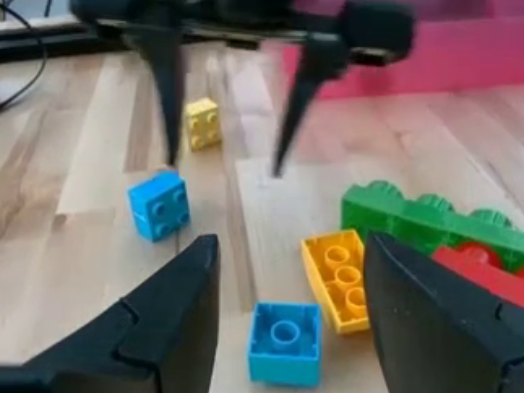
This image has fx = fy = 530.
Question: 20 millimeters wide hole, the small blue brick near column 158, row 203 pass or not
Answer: No.

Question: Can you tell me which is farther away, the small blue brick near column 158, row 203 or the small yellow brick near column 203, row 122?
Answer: small yellow brick

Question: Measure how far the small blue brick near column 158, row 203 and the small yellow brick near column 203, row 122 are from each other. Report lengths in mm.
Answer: 114

